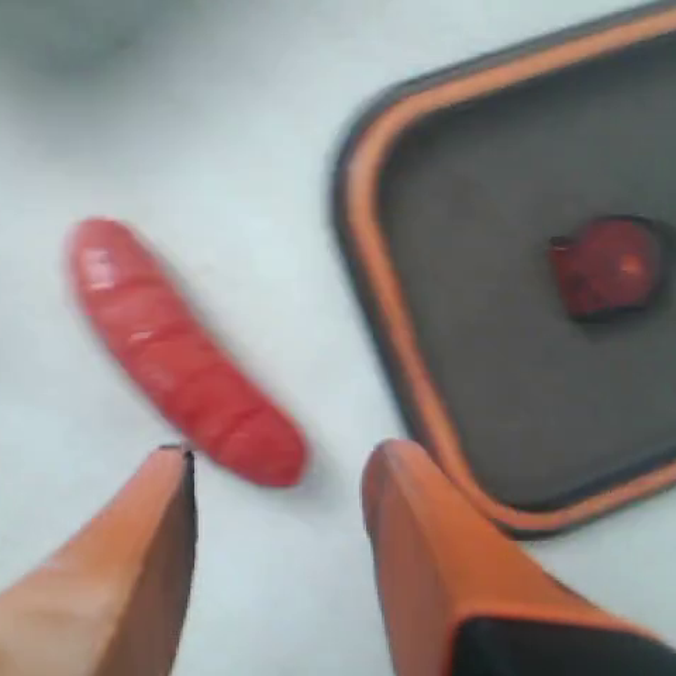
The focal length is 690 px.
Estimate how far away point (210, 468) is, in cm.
21.8
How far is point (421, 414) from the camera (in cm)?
22.5
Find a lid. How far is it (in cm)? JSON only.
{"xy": [506, 323], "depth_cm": 23.6}
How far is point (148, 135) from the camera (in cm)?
20.7
